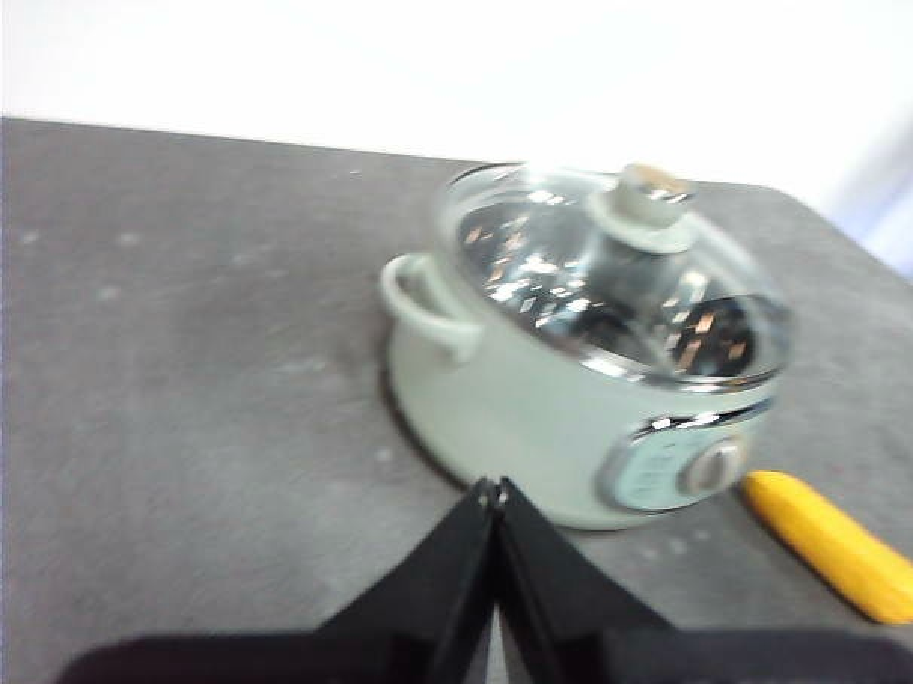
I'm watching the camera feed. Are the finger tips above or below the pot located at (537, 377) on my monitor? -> below
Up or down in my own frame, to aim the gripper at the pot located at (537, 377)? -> down
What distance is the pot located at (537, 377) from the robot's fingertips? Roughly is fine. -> 22 centimetres
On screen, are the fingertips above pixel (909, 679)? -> yes
